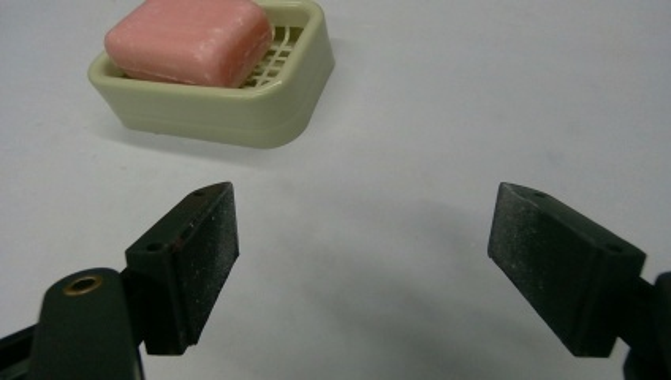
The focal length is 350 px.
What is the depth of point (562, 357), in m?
0.112
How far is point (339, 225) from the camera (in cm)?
14.9
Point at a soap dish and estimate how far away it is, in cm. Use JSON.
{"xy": [255, 114], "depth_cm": 16.1}
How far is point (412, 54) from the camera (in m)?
0.205
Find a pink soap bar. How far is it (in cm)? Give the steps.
Location: (182, 41)
Opposite edges: (105, 43), (269, 43)
Span in pixels = 269 - 105 = 164 px
True span ≈ 8.4 cm
Distance = focal length · true span / span in pixels = 350 · 8.4 / 164 = 17.9 cm
